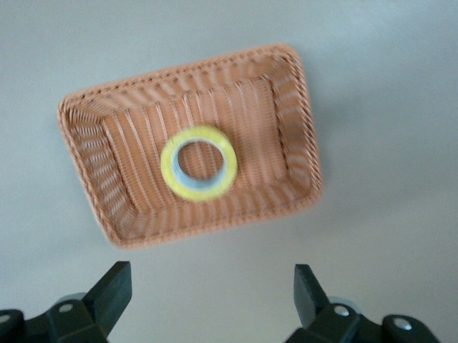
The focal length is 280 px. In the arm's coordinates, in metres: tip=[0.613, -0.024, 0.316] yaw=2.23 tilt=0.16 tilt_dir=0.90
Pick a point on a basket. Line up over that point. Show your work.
Basket: pixel (286, 143)
Where the gripper would land: (218, 167)
Error right in the picture ≈ 0.112 m
Error up in the picture ≈ 0.041 m
Picture right, in the arm's axes = (cos(yaw), sin(yaw)) = (cos(2.23), sin(2.23)) = (-0.612, 0.790)
Picture up, in the arm's axes = (-sin(yaw), cos(yaw)) = (-0.790, -0.612)
Move = error right × picture right + error up × picture up = 0.112 × (-0.612, 0.790) + 0.041 × (-0.790, -0.612) = (-0.101, 0.063) m
New position = tip + move = (0.613, -0.024) + (-0.101, 0.063) = (0.512, 0.039) m
Distance to move = √((-0.101)² + 0.063²) = 0.119 m
Lined up before the move (within 0.02 m)? 0.119 ≥ 0.02, so no
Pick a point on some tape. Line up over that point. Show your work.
Tape: pixel (169, 169)
Where the gripper would land: (218, 167)
Error right in the picture ≈ -0.071 m
Error up in the picture ≈ 0.010 m
Picture right, in the arm's axes = (cos(yaw), sin(yaw)) = (cos(2.23), sin(2.23)) = (-0.612, 0.790)
Picture up, in the arm's axes = (-sin(yaw), cos(yaw)) = (-0.790, -0.612)
Move = error right × picture right + error up × picture up = -0.071 × (-0.612, 0.790) + 0.010 × (-0.790, -0.612) = (0.036, -0.062) m
New position = tip + move = (0.613, -0.024) + (0.036, -0.062) = (0.649, -0.086) m
Distance to move = √(0.036² + (-0.062)²) = 0.072 m
Lined up before the move (within 0.02 m)? 0.072 ≥ 0.02, so no
